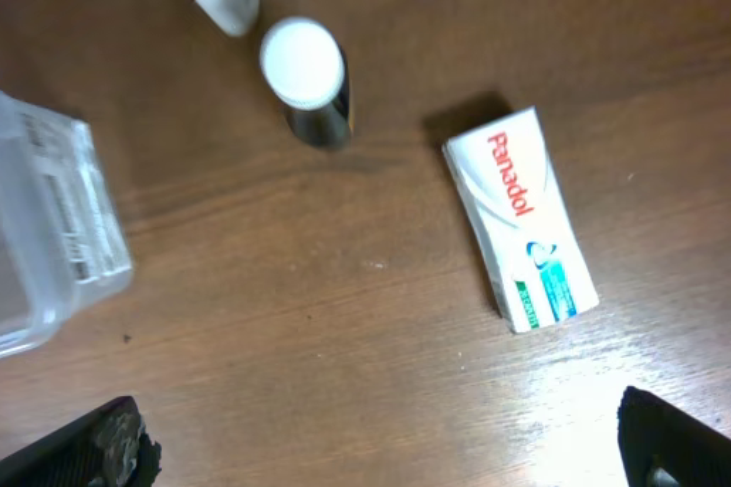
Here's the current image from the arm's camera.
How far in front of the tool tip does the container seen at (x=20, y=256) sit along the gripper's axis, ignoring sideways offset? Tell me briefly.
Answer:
About 4.2 in along the axis.
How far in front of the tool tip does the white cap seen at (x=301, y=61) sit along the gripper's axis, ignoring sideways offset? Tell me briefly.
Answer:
About 4.5 in along the axis.
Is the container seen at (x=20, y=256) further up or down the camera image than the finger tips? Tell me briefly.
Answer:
In the camera image, the container seen at (x=20, y=256) appears further up.
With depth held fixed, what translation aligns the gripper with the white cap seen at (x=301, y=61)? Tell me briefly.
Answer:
Shift it 0.9 in left and 2.6 in up.
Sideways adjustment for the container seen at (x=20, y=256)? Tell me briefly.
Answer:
5.9 in left or so.
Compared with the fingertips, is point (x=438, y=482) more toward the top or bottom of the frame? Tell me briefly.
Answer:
Point (x=438, y=482) is nearer the bottom of the frame than the fingertips.
